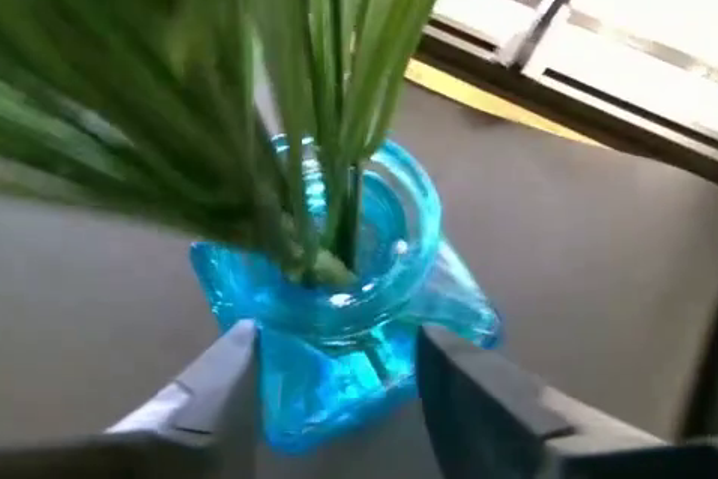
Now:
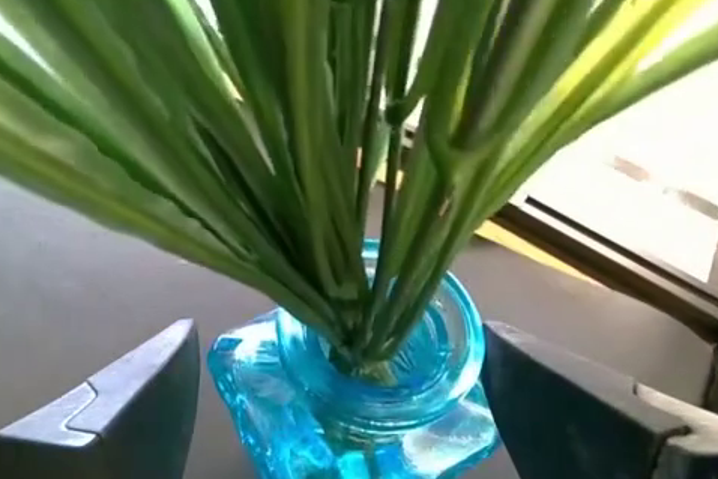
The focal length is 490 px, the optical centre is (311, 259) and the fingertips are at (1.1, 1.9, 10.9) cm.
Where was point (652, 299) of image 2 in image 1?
[686, 163]
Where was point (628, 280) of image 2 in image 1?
[660, 146]
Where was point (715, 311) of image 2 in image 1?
out of view
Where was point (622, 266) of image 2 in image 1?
[655, 134]
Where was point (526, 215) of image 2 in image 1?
[544, 88]
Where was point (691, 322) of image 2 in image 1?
out of view
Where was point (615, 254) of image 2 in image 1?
[647, 122]
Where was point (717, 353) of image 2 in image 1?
out of view
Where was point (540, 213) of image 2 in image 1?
[561, 85]
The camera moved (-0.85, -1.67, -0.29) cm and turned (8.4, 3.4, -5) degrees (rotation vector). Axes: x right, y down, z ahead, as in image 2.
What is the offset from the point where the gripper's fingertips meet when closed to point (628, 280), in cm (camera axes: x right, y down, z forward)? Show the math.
Same point in image 1: (660, 146)
Lens distortion: small
Without the rotation = (660, 146) rotated by (-8.4, -3.4, 5) degrees = (617, 250)
Shift in y = 250 - 280 = -30 px
Pixels from centre = 250 - 259 = -9 px
Depth = (focal length * move down - pixels from centre * move ahead) / shift = (490 * (-1.67) - (-9) * (-0.29)) / (-30) = (-818.3 - 2.61) / (-30) = -820.91 / (-30) = 27.4 cm
Right of the camera: about 17.9 cm
Down from the camera: about 1.2 cm
From the fingertips = (right, down, depth) - fingertips = (17.9, 1.2, 27.4) - (1.1, 1.9, 10.9) = (16.8, -0.7, 16.5) cm
Between the fingers? no
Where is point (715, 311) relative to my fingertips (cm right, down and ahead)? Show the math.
Same point in image 1: out of view, so can't triangulate
Depth: about 26.5 cm
Right of the camera: about 22.2 cm
Down from the camera: about 2.9 cm
From the fingertips = (right, down, depth) - fingertips = (22.2, 2.9, 26.5) - (1.1, 1.9, 10.9) = (21.1, 1.0, 15.6) cm
Between the fingers? no
